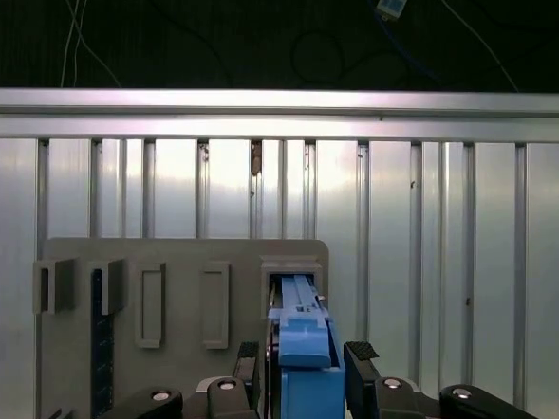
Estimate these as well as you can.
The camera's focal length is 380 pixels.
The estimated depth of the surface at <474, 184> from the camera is 28.2 cm.
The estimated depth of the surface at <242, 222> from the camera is 28.1 cm.
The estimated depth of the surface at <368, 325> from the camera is 28.0 cm.
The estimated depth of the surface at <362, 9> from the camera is 111.6 cm.
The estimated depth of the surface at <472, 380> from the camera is 27.8 cm.
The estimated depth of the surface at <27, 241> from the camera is 28.0 cm.
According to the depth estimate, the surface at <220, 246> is 27.2 cm from the camera.
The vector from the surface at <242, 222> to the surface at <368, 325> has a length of 12.2 cm.
